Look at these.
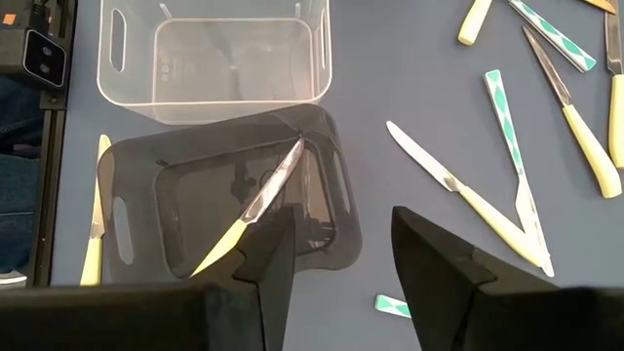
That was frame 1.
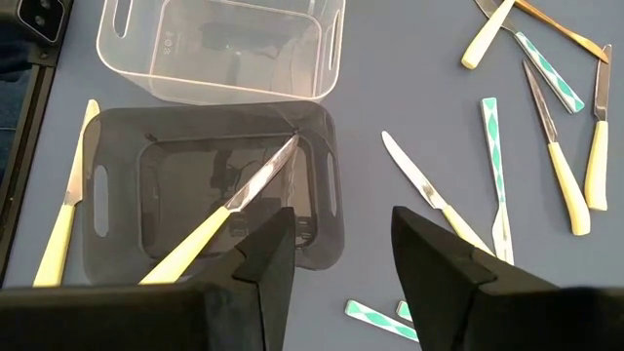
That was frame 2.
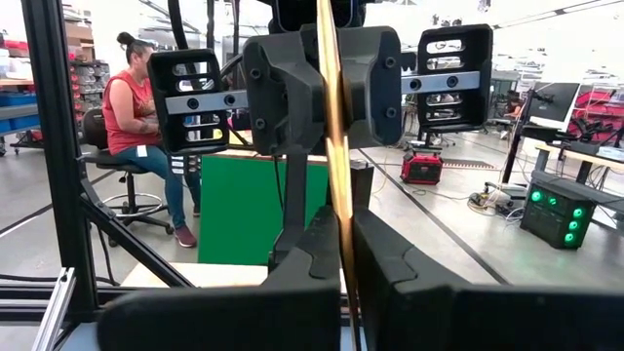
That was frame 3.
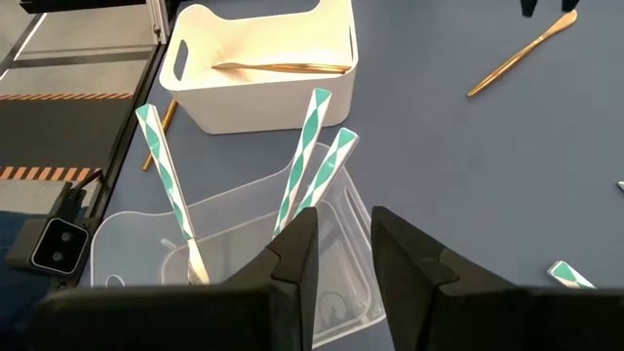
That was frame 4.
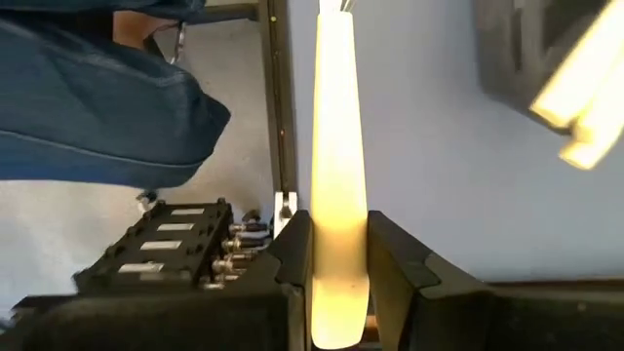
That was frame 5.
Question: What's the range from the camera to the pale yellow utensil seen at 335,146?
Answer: ~0.100 m

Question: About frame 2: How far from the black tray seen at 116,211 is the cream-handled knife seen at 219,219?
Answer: ~0.112 m

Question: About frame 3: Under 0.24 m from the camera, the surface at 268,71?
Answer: yes

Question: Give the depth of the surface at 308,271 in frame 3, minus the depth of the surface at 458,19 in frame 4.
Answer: -0.369 m

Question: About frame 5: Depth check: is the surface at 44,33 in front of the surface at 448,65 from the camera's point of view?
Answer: no

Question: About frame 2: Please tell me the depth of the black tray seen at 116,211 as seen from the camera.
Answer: ~0.307 m

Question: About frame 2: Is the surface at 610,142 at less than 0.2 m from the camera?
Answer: no

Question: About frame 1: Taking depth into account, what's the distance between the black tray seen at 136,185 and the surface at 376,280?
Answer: ~0.269 m

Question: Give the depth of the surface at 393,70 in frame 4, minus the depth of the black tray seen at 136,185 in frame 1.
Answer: 0.071 m

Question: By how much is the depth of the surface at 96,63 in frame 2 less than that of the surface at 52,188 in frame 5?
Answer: 0.722 m

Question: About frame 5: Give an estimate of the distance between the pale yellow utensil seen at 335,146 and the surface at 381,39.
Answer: ~0.167 m

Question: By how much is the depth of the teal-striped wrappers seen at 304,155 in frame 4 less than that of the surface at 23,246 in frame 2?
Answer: 0.062 m

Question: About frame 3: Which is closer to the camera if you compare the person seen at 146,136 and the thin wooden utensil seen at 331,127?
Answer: the thin wooden utensil

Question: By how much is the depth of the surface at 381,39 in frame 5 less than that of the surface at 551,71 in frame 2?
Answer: 0.153 m

